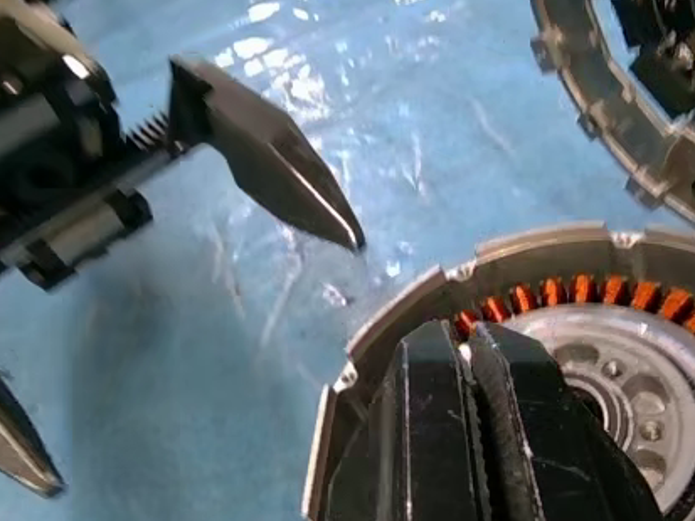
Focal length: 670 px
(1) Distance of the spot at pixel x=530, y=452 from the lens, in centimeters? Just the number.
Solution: 6.3
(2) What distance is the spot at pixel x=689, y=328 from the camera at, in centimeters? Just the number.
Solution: 11.5
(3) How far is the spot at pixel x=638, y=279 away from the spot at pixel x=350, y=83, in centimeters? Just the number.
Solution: 20.5
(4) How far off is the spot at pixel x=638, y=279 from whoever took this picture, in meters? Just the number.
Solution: 0.134
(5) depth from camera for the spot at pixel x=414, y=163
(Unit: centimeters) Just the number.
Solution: 24.2
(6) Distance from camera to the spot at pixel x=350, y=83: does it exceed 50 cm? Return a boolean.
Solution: false
